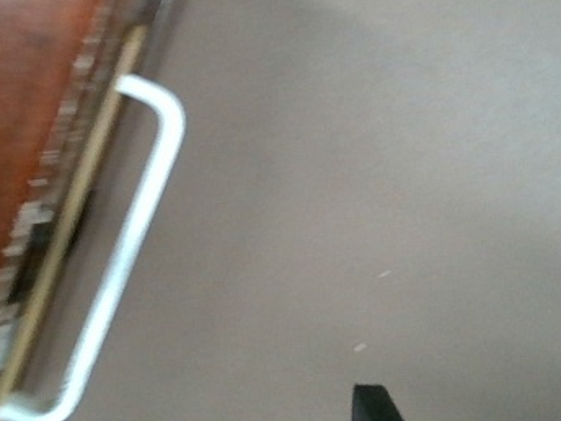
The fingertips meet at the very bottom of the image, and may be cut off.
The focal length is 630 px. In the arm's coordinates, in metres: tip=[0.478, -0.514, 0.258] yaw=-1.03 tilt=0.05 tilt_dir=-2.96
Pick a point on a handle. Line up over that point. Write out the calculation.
Handle: pixel (25, 412)
Spot straight below the gripper: (197, 216)
Offset right in the picture ≈ -0.077 m
Offset up in the picture ≈ -0.061 m
Picture right, in the arm's axes = (cos(yaw), sin(yaw)) = (cos(-1.03), sin(-1.03)) = (0.515, -0.857)
Picture up, in the arm's axes = (-sin(yaw), cos(yaw)) = (0.857, 0.515)
Move = offset right · picture right + offset up · picture up = -0.077 · (0.515, -0.857) + (-0.061) · (0.857, 0.515) = (-0.092, 0.035) m
Goal = tip + move = (0.478, -0.514) + (-0.092, 0.035) = (0.386, -0.479) m
Length of the move = √((-0.092)² + 0.035²) = 0.098 m
Already lined up (within 0.02 m)? 0.098 ≥ 0.02, so no
